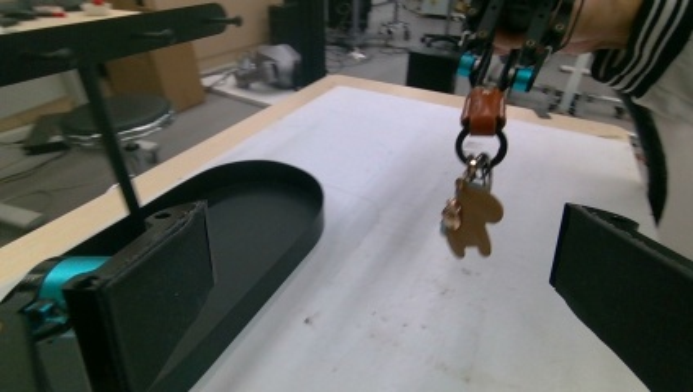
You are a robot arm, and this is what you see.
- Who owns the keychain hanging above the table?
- The photo doesn't show who owns it, so I can't tell.
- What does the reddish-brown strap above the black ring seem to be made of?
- It seems to be made of leather.
- What's the range from the camera to the point at (232, 79)?
- 259.1cm.
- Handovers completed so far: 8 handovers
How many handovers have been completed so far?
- So far, 8 handovers have been completed.
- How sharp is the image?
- Somewhat soft and grainy.
- depth of the point at (154, 30)
- 25.9cm.
